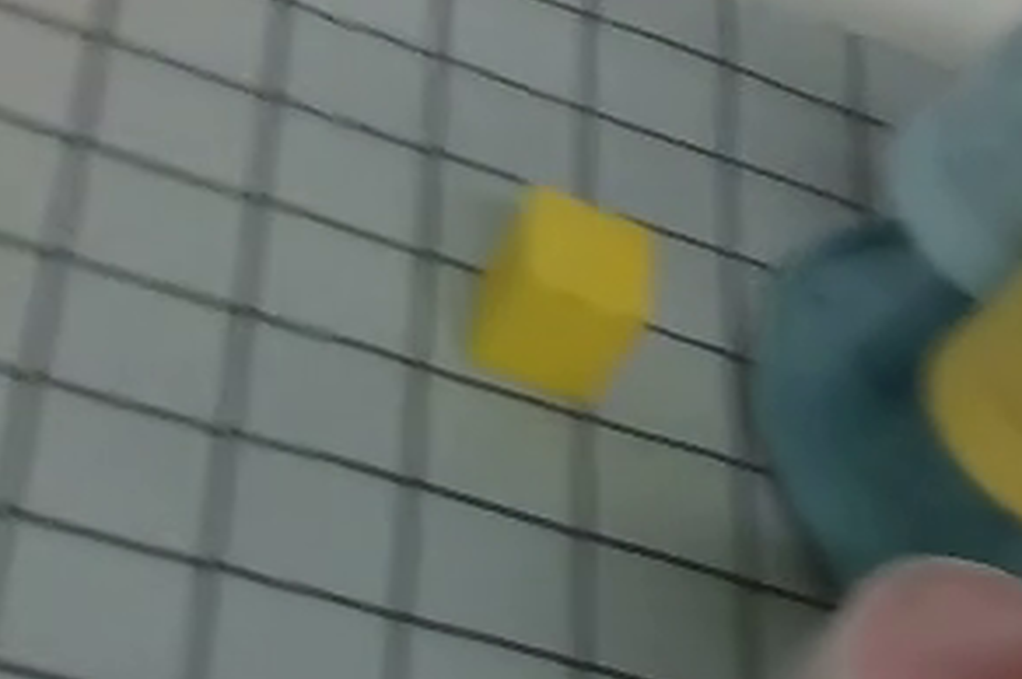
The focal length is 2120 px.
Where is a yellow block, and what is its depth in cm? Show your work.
Pixel: (565, 295)
Edge pixels: (530, 384), (601, 212)
Size in pixels = √((601 - 530)² + (384 - 212)²) = 186 px
Real size ≈ 5.3 cm
Distance = focal length · real size / size in pixels = 2120 · 5.3 / 186 = 60.4 cm
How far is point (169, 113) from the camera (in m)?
0.627
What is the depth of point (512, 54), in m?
0.712
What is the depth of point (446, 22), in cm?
70.8
